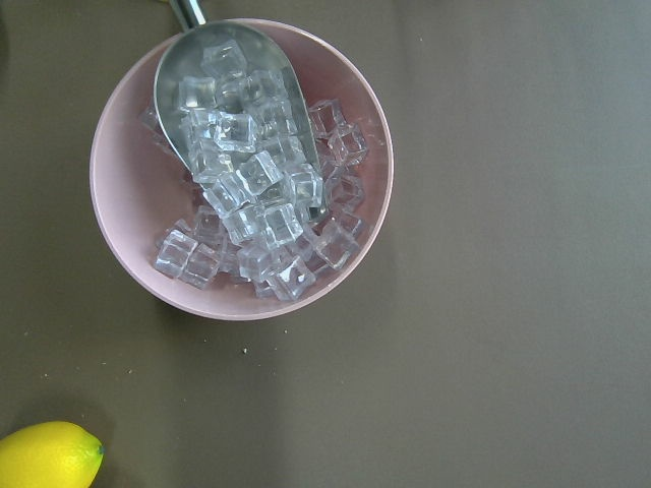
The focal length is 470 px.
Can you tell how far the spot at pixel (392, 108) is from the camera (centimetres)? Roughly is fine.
Roughly 40 cm from the viewpoint.

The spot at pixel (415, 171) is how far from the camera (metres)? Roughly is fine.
0.40 m or so.

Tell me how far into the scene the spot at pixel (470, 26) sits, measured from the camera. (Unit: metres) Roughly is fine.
The camera is 0.40 m from the spot at pixel (470, 26).

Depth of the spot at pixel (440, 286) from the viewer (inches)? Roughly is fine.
Roughly 15 in.

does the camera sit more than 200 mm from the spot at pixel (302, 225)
Yes

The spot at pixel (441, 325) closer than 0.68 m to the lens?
Yes

